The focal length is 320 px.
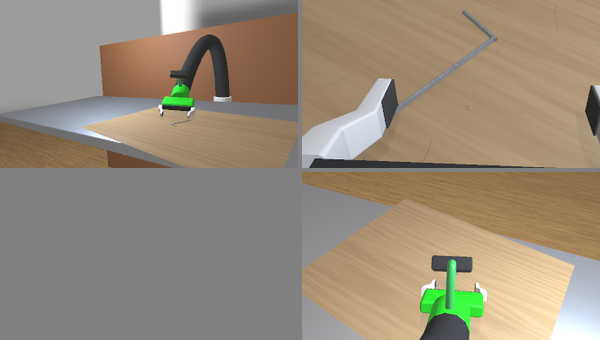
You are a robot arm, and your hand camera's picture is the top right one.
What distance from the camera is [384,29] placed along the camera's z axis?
0.189 metres

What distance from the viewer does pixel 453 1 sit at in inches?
7.79

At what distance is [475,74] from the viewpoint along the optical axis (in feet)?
0.563

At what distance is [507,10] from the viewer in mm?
193
